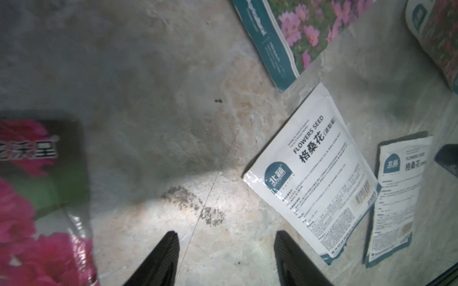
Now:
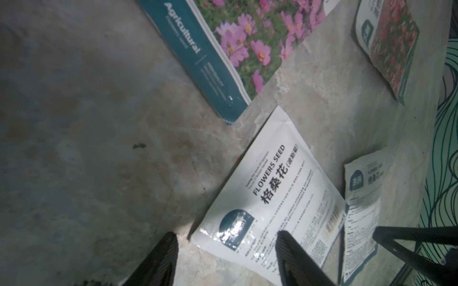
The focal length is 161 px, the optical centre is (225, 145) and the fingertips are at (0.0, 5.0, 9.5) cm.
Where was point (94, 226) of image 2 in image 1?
[188, 151]
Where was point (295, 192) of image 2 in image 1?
[329, 158]
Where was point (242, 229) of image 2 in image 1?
[281, 178]
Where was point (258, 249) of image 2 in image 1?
[293, 198]
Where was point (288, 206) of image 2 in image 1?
[321, 169]
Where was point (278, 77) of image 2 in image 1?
[322, 58]
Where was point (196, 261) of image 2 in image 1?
[245, 196]
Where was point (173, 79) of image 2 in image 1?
[244, 55]
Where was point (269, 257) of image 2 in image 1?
[301, 208]
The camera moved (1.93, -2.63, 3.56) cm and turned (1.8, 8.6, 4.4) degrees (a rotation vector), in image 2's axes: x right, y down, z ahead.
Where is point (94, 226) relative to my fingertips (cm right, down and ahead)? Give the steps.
In image 1: (188, 151)
Lens distortion: small
With the camera's turn undone = (188, 151) rotated by (-1.8, -8.6, -4.4) degrees = (162, 160)
Parallax in x = 162 − 94 = 68 px
Pixels from centre = 162 − 225 = -63 px
Depth = (focal length × move right − pixels from centre × move ahead) ÷ parallax = (161 × 1.93 − (-63) × 3.56) ÷ 68 = (310.73 − (-224.28)) ÷ 68 = 535.01 ÷ 68 = 7.9 cm
Right of the camera ≈ -6.4 cm
Down from the camera ≈ 3.7 cm
Offset = (right, down, depth) − fingertips = (-6.4, 3.7, 7.9) − (0.0, 5.0, 9.5) = (-6.4, -1.3, -1.6) cm
Would closing now pinch that exact spot? no
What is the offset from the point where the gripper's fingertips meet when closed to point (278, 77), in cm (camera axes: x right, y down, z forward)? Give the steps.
In image 1: (322, 58)
Lens distortion: small, but non-square pixels can throw off triangulation
Depth by eye ≈ 12.2 cm
Right of the camera ≈ 4.0 cm
Down from the camera ≈ -4.9 cm
Offset = (right, down, depth) − fingertips = (4.0, -4.9, 12.2) − (0.0, 5.0, 9.5) = (4.0, -9.9, 2.7) cm
Would closing now pinch that exact spot? no
